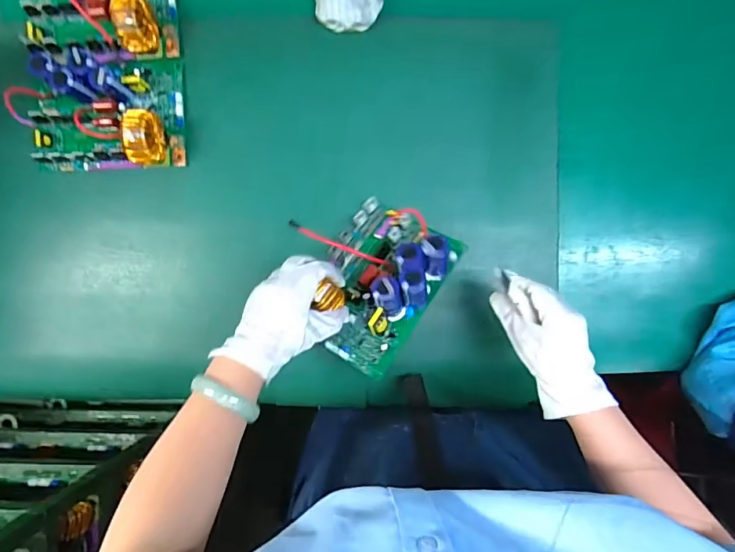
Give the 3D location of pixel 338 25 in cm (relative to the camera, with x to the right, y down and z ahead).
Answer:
(-3.7, -31.9, 58.8)

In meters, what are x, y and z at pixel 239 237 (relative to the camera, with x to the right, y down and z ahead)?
(-0.175, -0.053, 0.630)

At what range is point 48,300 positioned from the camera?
619 mm

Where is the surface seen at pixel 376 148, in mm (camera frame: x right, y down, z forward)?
(12, -167, 606)

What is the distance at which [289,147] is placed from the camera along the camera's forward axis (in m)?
0.624

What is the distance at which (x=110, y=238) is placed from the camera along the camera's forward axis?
0.615 metres

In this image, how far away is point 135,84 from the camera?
0.597m

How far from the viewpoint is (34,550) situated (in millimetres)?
507

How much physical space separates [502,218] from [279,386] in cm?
36.3

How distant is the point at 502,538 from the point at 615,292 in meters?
0.417

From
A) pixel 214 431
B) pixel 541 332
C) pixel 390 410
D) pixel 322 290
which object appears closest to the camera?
pixel 214 431

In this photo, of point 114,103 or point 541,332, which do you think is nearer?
point 541,332

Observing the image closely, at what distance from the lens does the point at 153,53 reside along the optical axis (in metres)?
0.606

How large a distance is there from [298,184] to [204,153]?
0.430 ft

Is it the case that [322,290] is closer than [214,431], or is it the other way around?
[214,431]

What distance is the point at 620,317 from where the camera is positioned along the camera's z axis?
23.78 inches

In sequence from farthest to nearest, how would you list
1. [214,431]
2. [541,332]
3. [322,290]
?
[322,290] > [541,332] > [214,431]

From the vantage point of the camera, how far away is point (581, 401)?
43.2 cm

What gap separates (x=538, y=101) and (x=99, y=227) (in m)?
0.605

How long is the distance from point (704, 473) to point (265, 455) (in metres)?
0.749

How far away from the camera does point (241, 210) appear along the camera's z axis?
628mm

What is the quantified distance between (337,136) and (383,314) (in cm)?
25.7

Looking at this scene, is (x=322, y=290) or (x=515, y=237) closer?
(x=322, y=290)
